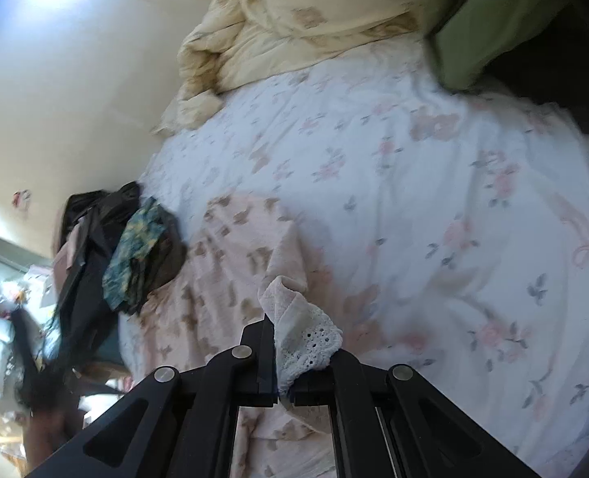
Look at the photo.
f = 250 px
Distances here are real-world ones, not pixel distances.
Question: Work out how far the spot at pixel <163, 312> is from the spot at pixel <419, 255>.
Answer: 0.507m

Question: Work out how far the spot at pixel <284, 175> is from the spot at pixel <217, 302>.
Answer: 0.226m

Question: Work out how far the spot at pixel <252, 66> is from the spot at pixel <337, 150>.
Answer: 0.494m

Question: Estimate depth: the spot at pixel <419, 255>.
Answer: 0.198m

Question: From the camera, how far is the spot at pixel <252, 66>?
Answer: 0.582m

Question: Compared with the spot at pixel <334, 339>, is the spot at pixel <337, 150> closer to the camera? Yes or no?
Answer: no

